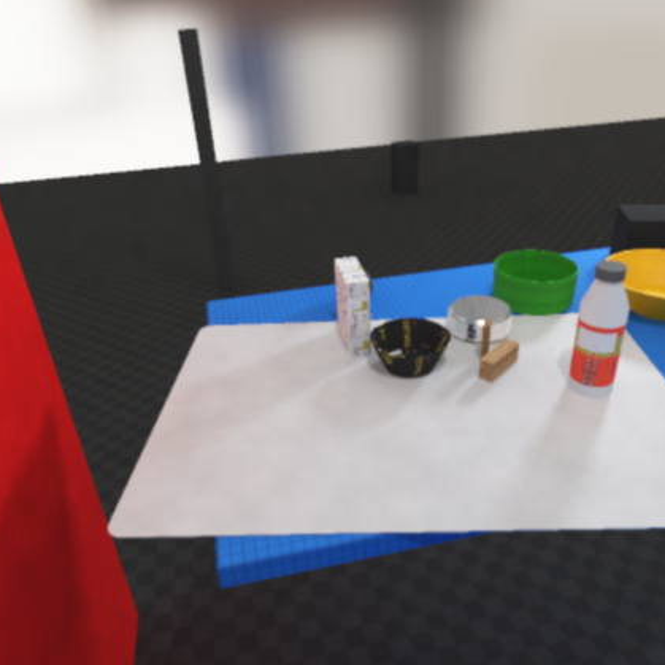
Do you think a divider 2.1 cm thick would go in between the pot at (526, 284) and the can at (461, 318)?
Yep
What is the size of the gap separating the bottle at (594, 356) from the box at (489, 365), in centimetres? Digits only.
6.7
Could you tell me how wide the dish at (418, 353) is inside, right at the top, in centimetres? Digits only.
9.8
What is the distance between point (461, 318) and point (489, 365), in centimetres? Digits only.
10.5
